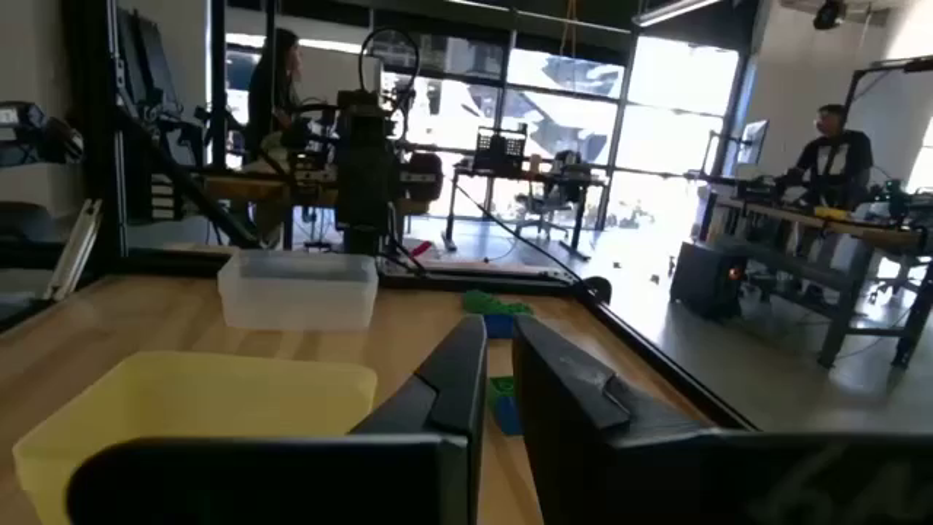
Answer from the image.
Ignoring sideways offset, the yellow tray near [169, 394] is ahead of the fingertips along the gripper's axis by 0.21 m.
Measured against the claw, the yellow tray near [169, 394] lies left.
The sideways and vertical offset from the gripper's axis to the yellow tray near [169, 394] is 0.24 m left and 0.17 m down.
